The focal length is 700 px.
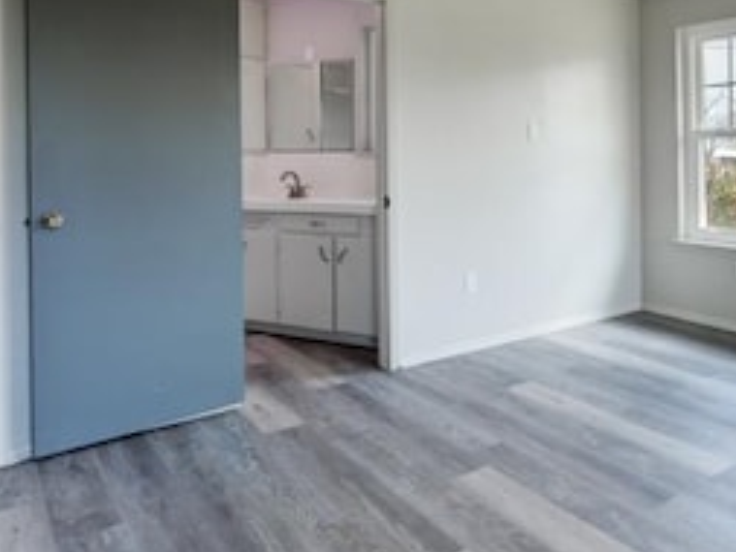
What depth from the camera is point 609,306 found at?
4782 mm

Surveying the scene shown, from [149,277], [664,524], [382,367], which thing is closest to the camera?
[664,524]

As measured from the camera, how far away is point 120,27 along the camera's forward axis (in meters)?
3.08

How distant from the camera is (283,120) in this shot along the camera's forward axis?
210 inches

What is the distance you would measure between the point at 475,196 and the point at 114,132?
193 centimetres

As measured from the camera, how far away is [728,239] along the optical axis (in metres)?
4.23

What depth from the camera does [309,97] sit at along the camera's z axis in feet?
16.9

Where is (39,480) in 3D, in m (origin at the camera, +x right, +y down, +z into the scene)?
(-1.11, 0.70, 3.10)

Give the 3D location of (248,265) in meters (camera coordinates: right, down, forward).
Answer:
(-0.70, -0.11, 5.01)

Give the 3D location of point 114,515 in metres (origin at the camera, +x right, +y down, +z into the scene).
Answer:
(-0.77, 0.76, 2.78)

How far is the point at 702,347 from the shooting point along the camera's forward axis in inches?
157

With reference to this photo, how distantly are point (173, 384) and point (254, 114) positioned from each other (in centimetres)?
260

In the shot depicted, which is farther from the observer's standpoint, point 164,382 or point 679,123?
point 679,123

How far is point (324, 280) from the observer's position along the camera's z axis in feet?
15.2

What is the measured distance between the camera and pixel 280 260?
486 centimetres

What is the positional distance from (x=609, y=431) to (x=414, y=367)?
1.32 m

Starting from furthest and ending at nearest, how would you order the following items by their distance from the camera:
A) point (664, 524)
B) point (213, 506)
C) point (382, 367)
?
point (382, 367) → point (213, 506) → point (664, 524)

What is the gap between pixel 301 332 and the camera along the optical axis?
491 cm

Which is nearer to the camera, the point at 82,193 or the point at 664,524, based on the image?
the point at 664,524

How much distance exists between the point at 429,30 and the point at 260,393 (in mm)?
2115

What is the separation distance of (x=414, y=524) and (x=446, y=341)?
5.87ft

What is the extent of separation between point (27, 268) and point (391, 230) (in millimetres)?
1597
